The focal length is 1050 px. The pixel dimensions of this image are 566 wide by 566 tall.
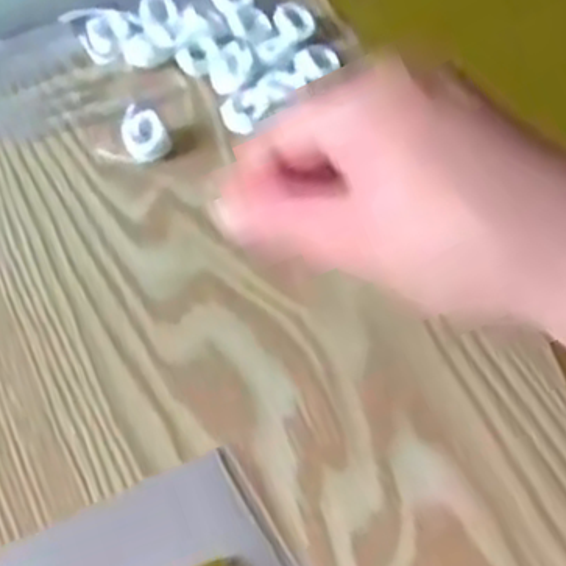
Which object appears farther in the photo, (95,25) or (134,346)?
(95,25)

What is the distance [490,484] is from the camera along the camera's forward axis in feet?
1.30

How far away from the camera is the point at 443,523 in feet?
1.26

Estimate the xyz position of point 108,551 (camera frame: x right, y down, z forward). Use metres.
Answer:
(-0.061, 0.093, 0.362)

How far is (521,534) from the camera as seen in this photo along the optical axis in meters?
0.39

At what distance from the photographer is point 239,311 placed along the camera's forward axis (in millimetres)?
421

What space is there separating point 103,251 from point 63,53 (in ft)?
0.38

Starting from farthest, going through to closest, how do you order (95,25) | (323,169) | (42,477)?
(95,25)
(42,477)
(323,169)

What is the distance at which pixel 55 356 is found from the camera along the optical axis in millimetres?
400

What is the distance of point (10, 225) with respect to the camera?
431 mm

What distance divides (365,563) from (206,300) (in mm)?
119

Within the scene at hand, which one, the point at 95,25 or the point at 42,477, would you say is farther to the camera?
the point at 95,25

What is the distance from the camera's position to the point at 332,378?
1.344ft

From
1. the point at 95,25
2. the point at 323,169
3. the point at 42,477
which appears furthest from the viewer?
the point at 95,25

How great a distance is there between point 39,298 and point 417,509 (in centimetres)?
16.5

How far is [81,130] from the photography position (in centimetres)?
46.6

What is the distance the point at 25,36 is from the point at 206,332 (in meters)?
0.18

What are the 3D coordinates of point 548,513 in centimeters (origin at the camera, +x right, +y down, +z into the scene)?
(9.4, 8.3, 39.4)

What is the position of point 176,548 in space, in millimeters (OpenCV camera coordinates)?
(-37, 92, 366)

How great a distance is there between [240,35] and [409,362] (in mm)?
183

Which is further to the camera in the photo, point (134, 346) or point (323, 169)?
point (134, 346)

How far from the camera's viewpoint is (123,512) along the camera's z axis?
37.0cm

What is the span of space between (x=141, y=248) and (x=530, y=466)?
0.17m
